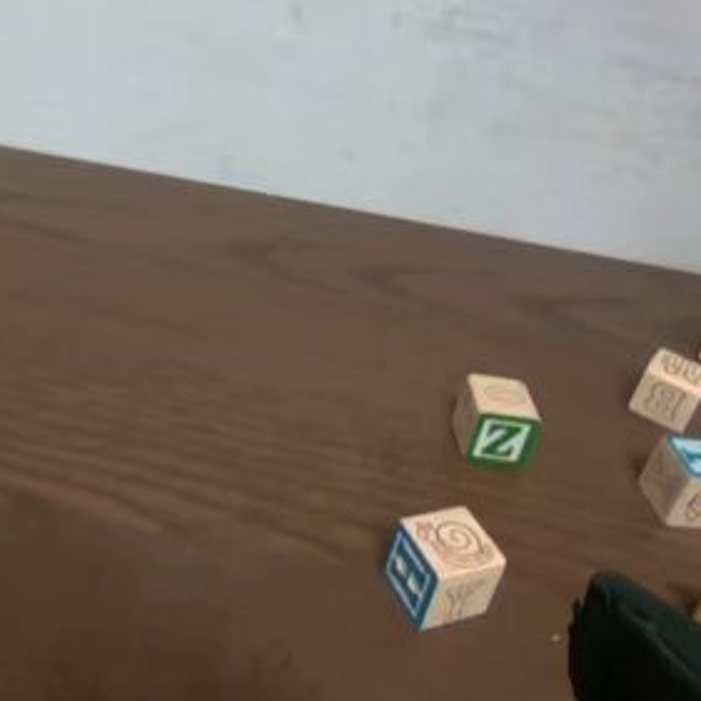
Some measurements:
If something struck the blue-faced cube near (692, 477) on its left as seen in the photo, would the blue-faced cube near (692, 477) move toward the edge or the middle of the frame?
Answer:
the edge
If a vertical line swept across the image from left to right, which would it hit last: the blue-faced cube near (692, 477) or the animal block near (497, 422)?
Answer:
the blue-faced cube
